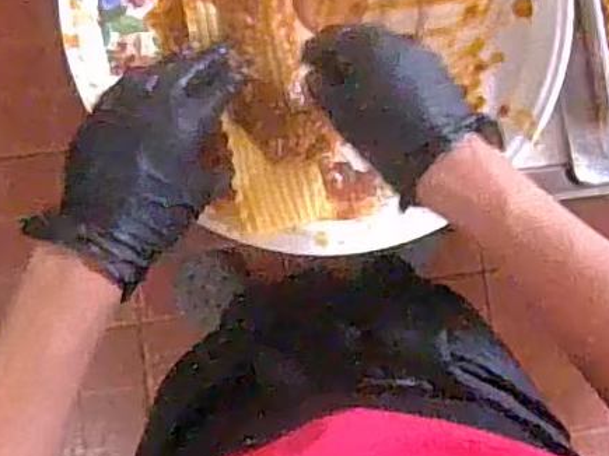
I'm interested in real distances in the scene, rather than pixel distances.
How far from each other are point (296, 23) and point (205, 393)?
0.867ft

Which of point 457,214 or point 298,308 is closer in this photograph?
point 457,214

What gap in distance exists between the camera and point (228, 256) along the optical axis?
0.570m

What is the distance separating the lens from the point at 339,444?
1.221 ft

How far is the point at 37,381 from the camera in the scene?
428 millimetres

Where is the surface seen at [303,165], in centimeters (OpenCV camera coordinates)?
(-0.1, -4.4, 56.3)

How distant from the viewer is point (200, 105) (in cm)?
49.3

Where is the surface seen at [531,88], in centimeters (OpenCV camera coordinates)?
(16.4, -10.1, 57.1)

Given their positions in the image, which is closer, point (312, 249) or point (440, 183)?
point (440, 183)

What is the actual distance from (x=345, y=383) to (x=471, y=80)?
235mm

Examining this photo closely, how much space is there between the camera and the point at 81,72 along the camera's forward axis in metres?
0.524

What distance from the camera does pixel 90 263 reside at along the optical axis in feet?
1.468

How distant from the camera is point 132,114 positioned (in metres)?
0.497

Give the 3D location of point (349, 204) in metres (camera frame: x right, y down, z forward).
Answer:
(0.032, -0.017, 0.573)

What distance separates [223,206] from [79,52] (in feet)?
0.456

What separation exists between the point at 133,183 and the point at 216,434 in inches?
7.40

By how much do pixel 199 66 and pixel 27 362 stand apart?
0.686ft

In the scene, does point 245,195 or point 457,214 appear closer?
point 457,214

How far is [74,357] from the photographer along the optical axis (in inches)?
17.41

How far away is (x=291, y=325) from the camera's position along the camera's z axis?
22.54 inches

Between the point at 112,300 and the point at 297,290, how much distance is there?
15.6cm
